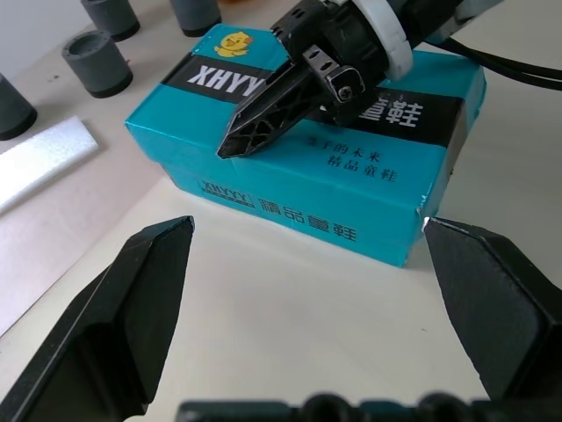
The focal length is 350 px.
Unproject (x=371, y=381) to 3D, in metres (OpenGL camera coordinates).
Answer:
(0.055, -0.105, -0.211)

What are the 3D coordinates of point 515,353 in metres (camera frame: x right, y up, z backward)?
(0.045, -0.027, -0.065)

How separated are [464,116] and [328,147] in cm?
9.1

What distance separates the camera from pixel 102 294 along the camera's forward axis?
0.063m

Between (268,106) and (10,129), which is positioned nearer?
(268,106)

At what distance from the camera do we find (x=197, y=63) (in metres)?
0.282

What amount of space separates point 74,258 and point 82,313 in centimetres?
29.8

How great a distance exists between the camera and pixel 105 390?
6.2 cm

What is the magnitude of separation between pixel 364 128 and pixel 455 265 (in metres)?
0.141

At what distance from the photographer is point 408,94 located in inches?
8.62

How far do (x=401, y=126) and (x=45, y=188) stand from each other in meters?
0.373

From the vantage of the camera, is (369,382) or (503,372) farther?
(369,382)

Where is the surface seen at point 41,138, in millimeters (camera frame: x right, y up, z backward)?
(-288, 89, -407)

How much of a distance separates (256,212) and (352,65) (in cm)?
15.1

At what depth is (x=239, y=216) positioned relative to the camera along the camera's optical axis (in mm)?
301

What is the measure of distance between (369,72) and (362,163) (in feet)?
0.168

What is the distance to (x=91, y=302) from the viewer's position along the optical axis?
0.205 ft

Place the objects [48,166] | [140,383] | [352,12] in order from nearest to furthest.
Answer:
[140,383] → [352,12] → [48,166]

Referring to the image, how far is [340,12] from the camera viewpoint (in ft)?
0.535

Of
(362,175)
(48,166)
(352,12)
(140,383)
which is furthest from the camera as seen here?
(48,166)

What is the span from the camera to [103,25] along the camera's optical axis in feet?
1.595

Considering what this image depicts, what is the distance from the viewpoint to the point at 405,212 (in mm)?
184

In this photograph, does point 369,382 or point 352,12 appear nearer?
point 352,12
